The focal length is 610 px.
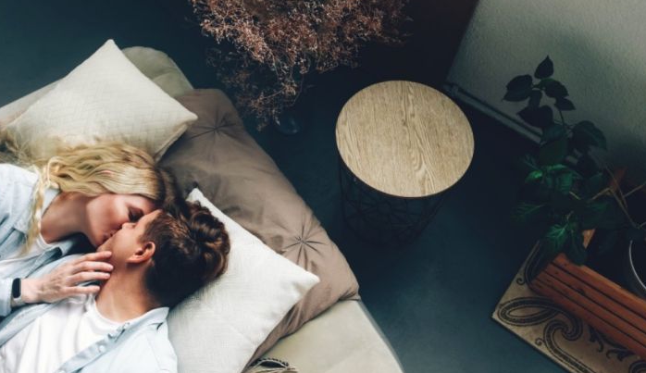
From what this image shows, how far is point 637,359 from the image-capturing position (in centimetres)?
210

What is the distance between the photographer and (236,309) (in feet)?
5.14

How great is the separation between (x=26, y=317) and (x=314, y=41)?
1.10m

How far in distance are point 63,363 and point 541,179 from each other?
4.65ft

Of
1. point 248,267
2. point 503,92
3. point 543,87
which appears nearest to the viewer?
point 248,267

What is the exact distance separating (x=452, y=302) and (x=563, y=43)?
97 centimetres

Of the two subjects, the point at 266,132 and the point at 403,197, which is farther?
the point at 266,132

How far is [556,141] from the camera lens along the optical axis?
1787mm

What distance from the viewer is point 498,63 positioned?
232 centimetres

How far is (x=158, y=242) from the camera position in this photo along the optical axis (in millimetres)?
1569

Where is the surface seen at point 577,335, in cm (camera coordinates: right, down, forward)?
(88, 52, 213)

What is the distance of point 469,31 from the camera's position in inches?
90.3

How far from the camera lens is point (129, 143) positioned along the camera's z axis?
1810mm

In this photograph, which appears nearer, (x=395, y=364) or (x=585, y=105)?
(x=395, y=364)

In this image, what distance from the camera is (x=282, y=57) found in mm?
2061

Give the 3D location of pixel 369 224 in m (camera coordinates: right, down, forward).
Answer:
(0.17, 0.14, 2.24)

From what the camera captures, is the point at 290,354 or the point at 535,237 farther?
the point at 535,237

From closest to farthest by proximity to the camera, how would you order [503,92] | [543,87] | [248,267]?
[248,267] < [543,87] < [503,92]

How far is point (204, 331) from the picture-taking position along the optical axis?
1.56 m

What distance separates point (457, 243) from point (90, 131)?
135 centimetres

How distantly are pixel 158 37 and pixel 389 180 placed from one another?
1.44 metres

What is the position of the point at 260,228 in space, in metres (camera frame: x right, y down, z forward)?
(-0.18, 0.12, 1.76)

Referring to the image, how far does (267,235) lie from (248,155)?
0.96ft
